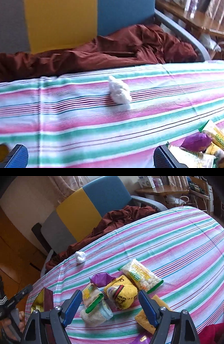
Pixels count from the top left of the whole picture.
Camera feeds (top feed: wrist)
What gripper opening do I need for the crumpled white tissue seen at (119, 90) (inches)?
1.7 in
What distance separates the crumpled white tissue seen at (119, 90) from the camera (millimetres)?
309 mm
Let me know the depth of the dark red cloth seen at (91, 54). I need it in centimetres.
40.6 cm
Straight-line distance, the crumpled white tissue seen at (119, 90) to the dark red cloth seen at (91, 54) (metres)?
0.151 m
